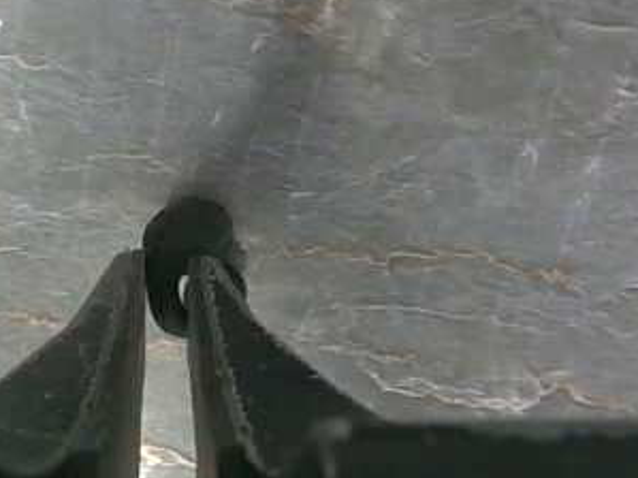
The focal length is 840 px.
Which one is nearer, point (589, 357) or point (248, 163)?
point (248, 163)

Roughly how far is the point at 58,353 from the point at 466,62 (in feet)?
0.300

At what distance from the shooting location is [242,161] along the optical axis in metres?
0.158

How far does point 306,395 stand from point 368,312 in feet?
0.281

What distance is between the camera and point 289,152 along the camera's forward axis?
0.518 feet

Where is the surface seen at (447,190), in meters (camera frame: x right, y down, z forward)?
(0.024, -0.009, 0.165)

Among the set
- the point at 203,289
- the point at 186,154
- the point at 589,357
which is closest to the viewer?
the point at 203,289

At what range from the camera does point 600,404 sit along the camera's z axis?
192 millimetres

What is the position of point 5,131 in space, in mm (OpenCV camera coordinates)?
(-59, -20, 149)

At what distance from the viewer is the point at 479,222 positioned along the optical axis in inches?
6.66

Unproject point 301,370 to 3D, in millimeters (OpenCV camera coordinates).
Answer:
(-2, 15, 98)

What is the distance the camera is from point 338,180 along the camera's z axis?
0.531 ft

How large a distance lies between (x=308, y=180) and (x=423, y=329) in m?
0.041

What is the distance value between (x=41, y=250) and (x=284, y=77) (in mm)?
59

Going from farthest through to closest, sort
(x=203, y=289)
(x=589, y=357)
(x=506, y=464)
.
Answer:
(x=589, y=357)
(x=203, y=289)
(x=506, y=464)

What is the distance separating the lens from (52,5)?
0.459 ft

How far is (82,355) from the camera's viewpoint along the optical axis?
102mm

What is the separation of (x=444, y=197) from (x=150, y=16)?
6.6cm

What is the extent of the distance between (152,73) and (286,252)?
0.147 feet

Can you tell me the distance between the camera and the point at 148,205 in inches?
6.28

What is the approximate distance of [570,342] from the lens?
18.4 cm

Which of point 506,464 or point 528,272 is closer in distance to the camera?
point 506,464
